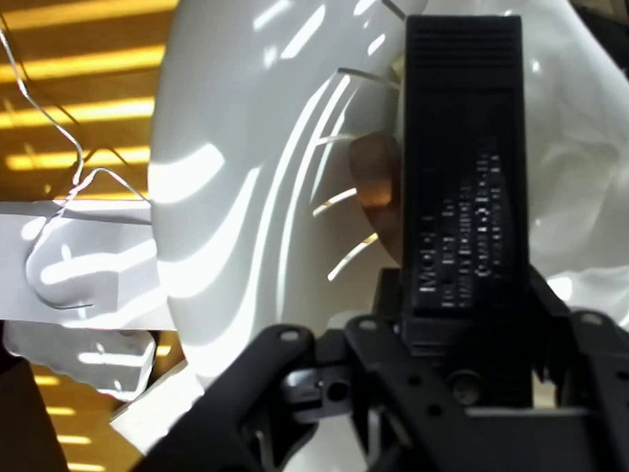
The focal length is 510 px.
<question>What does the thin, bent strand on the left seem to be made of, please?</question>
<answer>It seems to be made of metal wire.</answer>
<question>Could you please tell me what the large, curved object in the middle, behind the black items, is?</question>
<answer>A glossy white bowl or dish.</answer>
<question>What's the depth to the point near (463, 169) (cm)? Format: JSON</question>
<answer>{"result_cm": 14.7}</answer>
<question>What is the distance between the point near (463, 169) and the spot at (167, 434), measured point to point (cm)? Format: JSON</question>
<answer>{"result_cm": 10.4}</answer>
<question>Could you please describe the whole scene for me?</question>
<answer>A black gripper reaches in from the bottom, with a black rectangular object bearing raised lettering in front of it. Behind it is a large, glossy white dish on a brown surface, with a thin bent wire and some pale flat pieces to the left. Bright stripes of sunlight fall across the scene.</answer>
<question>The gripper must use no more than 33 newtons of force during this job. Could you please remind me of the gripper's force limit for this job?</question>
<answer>33 newtons.</answer>
